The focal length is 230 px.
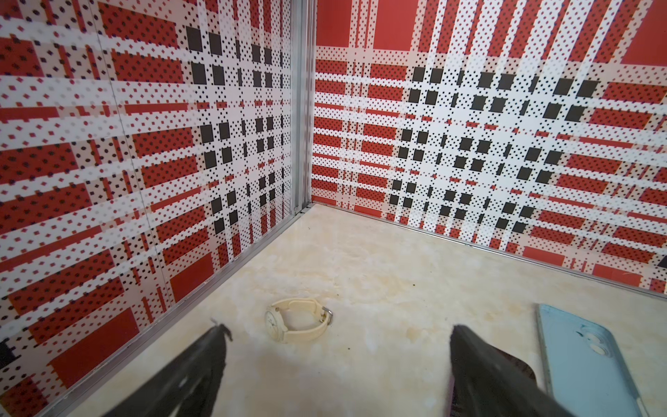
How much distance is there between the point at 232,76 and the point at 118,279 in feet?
0.916

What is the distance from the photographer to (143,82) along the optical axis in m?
0.240

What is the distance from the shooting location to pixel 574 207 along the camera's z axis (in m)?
0.424

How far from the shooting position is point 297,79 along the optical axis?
1.525ft

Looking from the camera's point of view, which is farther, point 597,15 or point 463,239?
point 463,239

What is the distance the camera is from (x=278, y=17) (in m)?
0.397

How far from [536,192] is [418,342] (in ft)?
1.198

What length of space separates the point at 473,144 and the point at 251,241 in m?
0.460

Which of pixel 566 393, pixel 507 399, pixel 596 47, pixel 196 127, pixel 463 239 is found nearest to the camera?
pixel 507 399

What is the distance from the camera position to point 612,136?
1.207 ft

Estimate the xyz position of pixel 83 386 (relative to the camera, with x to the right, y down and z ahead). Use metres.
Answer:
(-0.263, 0.173, 0.241)

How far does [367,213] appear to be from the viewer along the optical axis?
569 millimetres

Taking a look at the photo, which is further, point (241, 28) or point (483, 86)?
point (483, 86)

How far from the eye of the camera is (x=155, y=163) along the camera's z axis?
0.267 metres

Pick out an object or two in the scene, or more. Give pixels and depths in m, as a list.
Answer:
- blue case [584,357]: 0.265 m
- cream wristwatch [296,321]: 0.272 m

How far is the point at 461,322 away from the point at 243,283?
11.35 inches

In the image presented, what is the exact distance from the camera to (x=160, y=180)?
27.8cm

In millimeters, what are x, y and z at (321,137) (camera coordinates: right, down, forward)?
(-39, -145, 532)
